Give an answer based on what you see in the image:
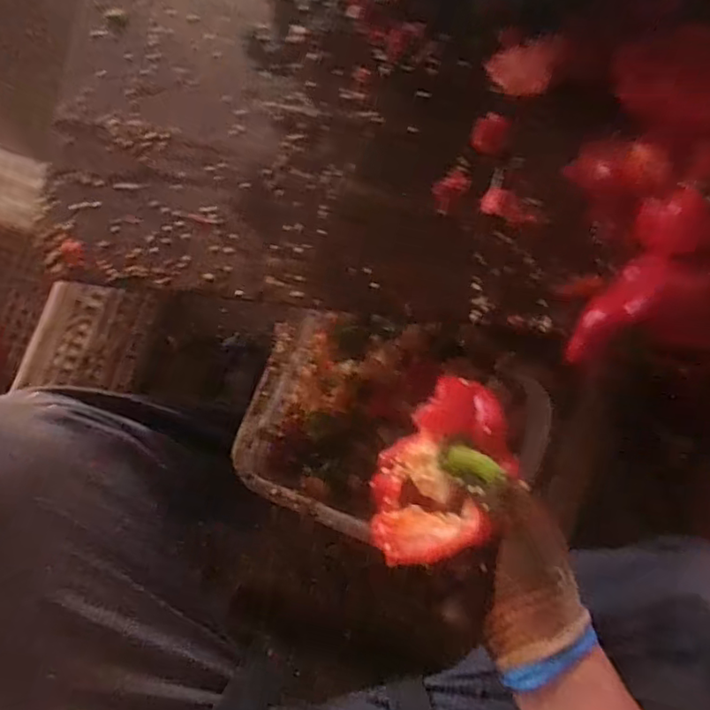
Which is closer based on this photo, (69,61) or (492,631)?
(492,631)

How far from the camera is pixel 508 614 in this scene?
0.374 metres

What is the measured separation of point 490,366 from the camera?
0.695 meters

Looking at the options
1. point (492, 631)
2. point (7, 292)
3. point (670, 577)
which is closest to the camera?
point (492, 631)

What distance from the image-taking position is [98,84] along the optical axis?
58.3 centimetres

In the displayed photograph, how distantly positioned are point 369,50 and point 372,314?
30.2 centimetres

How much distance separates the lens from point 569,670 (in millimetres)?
358

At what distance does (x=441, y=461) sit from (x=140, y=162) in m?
0.413

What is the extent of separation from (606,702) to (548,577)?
0.247ft

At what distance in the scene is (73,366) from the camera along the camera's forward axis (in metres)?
0.718

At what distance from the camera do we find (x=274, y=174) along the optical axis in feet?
1.863

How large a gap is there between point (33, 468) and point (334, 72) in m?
0.455

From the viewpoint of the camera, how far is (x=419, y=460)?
15.93 inches

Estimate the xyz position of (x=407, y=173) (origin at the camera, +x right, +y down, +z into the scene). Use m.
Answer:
(0.065, -0.225, 0.717)

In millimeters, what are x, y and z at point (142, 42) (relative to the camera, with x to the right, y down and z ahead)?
(-218, -321, 595)

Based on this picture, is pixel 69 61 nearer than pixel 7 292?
Yes

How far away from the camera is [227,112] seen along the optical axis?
1.902 ft

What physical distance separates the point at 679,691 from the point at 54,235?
25.56 inches

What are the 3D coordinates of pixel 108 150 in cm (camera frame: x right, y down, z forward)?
(-24.2, -20.0, 56.8)

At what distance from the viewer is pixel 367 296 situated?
29.43 inches

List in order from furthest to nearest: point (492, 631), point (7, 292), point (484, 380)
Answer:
point (7, 292)
point (484, 380)
point (492, 631)

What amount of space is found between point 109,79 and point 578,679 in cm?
65.5

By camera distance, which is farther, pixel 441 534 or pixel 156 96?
pixel 156 96
